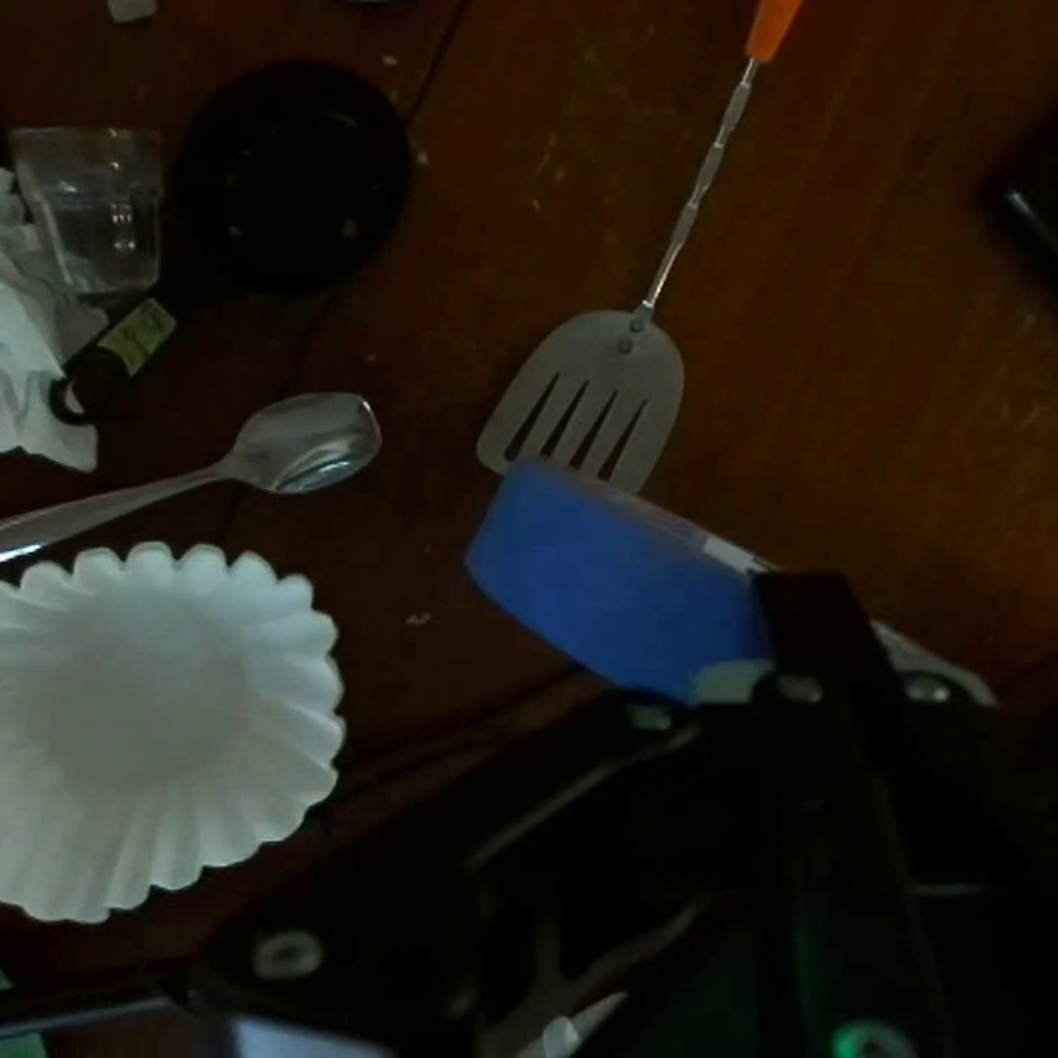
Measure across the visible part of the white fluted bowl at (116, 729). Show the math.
Actual size: about 12.9 cm
Opposite edges: (65, 570), (190, 882)
Apparent size = sqrt((190 - 65)^2 + (882 - 570)^2) = 336 px
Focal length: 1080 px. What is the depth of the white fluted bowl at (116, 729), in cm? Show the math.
Depth = focal length * actual size / apparent size = 1080 * 12.9 / 336 = 41.5 cm
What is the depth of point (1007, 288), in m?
0.493
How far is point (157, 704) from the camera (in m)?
0.454
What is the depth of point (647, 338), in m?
0.464
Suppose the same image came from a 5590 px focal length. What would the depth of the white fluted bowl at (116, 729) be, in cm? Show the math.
Depth = focal length * actual size / apparent size = 5590 * 12.9 / 336 = 214.6 cm
